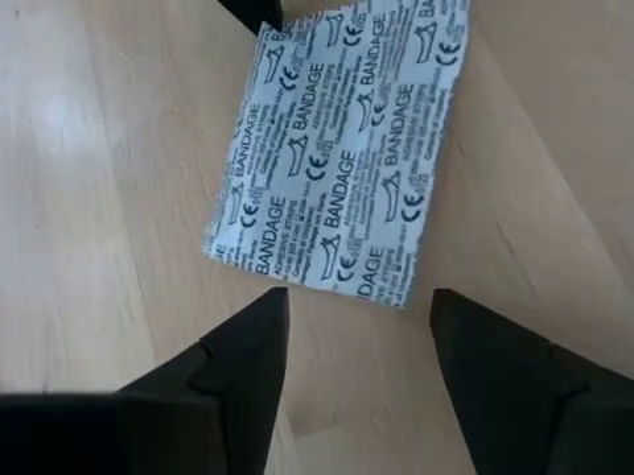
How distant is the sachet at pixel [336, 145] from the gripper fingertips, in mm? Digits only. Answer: 51
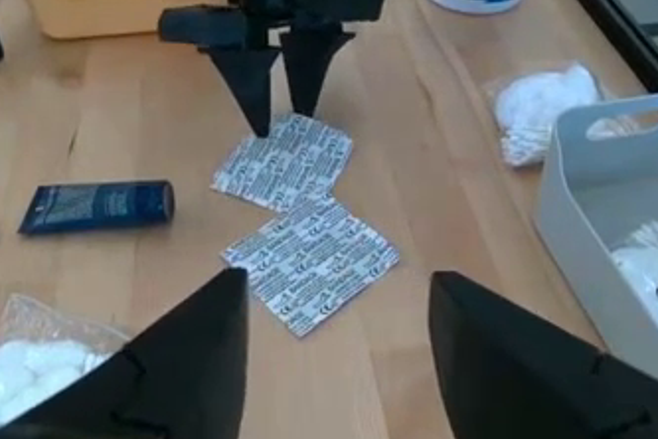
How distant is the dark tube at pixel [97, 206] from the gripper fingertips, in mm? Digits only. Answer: 347
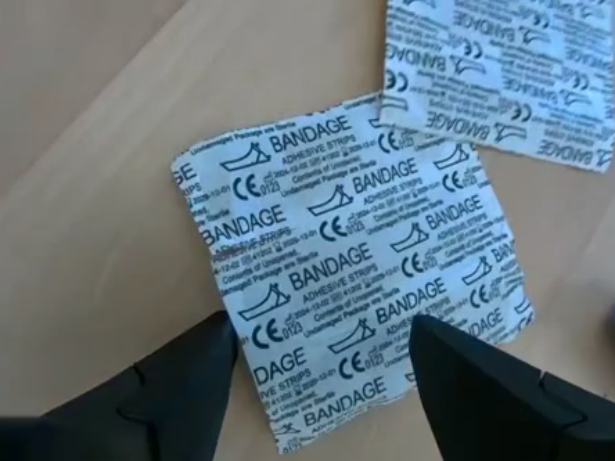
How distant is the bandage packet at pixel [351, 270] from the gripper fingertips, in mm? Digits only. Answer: 17
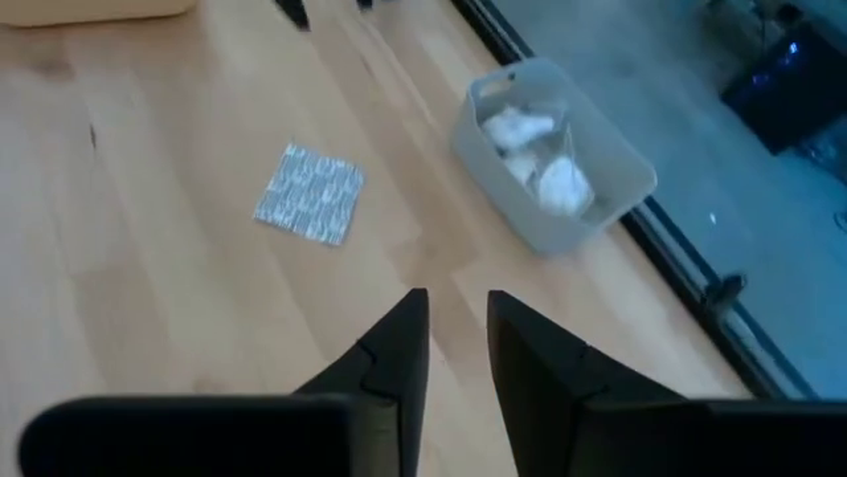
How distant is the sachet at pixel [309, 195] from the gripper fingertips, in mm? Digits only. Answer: 328
